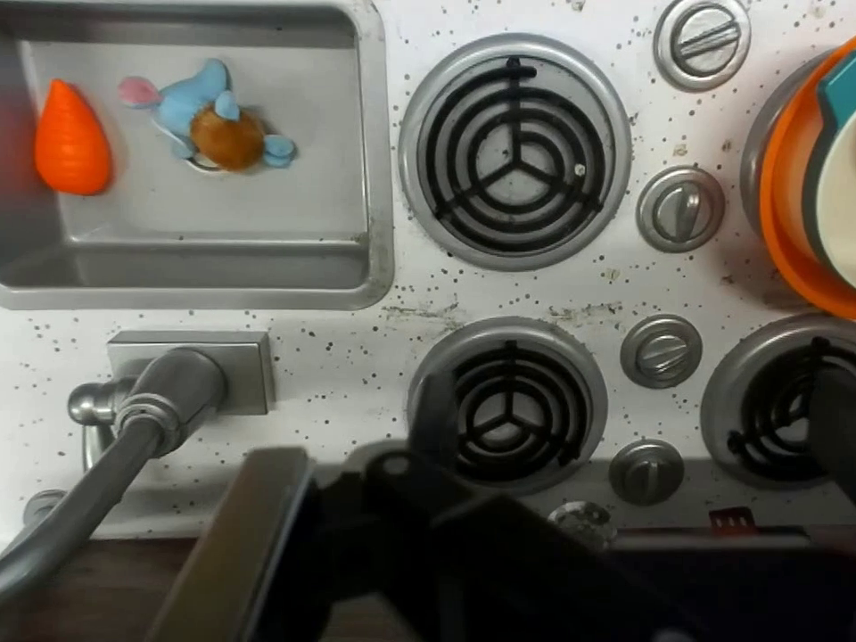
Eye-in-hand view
Looking at the frame, which way is the blue-and-brown plush toy near column 214, row 130 from the silver faucet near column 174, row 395, up or down?
(1) up
(2) down
(1) up
From the camera's view, compared with the blue-and-brown plush toy near column 214, row 130, is the orange carrot-shaped toy near column 71, row 145 right or left?
(1) right
(2) left
(2) left
In the photo, compared with the silver faucet, is the orange carrot-shaped toy near column 71, row 145 down or up?
(1) up
(2) down
(1) up
